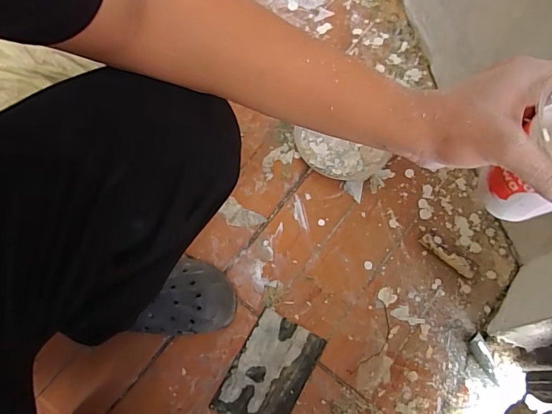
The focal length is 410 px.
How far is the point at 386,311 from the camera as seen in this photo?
650 millimetres

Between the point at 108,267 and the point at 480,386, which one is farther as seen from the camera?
the point at 480,386

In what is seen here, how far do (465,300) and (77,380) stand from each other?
2.062 ft

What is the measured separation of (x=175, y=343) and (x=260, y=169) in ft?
1.079

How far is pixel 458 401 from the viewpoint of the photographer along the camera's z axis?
59.6cm

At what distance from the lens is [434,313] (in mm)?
645

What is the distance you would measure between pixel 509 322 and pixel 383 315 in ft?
0.602

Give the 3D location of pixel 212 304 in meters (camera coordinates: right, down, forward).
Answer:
(-0.093, 0.145, 0.612)

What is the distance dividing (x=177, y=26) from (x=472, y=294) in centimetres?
59.2

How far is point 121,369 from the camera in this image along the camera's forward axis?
25.59 inches

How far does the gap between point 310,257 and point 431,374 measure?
265mm

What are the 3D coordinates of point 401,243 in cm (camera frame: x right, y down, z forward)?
(21.5, 6.3, 69.0)

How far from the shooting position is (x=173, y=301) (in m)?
0.621

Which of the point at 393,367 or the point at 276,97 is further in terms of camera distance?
the point at 393,367

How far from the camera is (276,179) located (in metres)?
0.748

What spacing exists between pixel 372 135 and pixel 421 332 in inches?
17.44

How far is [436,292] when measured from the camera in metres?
0.657

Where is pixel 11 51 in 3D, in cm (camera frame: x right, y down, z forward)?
(-50.6, -29.7, 86.1)

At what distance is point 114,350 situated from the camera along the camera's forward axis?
664 millimetres

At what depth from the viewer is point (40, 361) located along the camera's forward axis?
2.167 feet

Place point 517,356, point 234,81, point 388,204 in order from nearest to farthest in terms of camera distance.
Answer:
point 234,81 < point 517,356 < point 388,204

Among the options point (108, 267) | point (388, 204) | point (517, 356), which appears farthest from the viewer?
point (388, 204)

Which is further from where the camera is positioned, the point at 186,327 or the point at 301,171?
the point at 301,171
